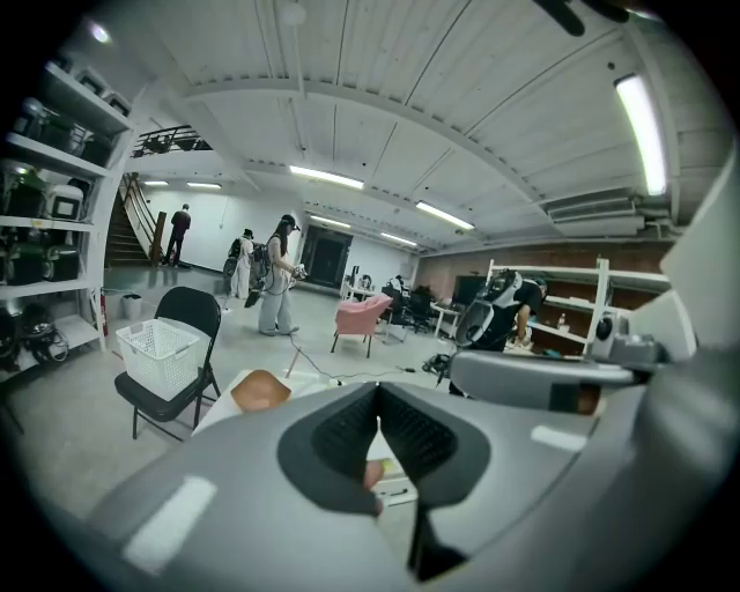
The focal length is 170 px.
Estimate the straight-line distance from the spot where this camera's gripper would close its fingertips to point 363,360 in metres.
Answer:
2.203

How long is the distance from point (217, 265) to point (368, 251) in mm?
4380

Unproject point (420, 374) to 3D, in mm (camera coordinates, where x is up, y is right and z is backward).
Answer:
(-1008, 573, -2102)

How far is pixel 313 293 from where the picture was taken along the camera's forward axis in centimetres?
570.2

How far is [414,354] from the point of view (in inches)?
107.83

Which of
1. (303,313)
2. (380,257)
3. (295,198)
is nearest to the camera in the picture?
(303,313)

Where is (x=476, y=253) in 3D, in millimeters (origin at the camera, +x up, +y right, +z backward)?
(1141, 2724, -4255)

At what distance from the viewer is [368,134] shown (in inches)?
70.55

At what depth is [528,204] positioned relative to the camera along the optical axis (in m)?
2.091

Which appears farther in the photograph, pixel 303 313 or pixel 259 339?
pixel 303 313

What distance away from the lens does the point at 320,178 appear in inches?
109.20

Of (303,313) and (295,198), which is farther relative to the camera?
(295,198)

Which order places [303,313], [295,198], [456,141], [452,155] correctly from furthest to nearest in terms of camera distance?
[295,198] > [303,313] > [452,155] > [456,141]

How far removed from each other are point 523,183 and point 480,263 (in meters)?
2.600

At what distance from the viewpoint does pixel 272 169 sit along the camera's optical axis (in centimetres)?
268.8

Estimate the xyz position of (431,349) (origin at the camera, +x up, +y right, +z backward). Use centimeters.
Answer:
(-102.1, 106.1, -314.4)

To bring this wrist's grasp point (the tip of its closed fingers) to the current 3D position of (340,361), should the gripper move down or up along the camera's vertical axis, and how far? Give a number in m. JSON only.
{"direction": "down", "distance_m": 0.724}

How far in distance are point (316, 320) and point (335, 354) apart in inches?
52.20

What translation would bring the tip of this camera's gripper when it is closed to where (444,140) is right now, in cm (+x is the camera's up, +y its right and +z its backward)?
(167.7, 70.7, -127.5)

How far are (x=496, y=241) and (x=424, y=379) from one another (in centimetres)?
365.8

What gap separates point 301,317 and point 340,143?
3.020 metres

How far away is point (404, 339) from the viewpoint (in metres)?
3.397

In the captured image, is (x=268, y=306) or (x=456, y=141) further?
(x=268, y=306)

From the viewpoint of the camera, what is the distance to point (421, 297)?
179.42 inches

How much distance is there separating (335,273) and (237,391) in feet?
17.590

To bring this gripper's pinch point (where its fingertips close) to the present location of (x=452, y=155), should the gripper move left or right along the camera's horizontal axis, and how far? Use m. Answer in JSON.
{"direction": "right", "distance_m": 1.002}

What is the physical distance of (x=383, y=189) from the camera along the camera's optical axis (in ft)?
10.392
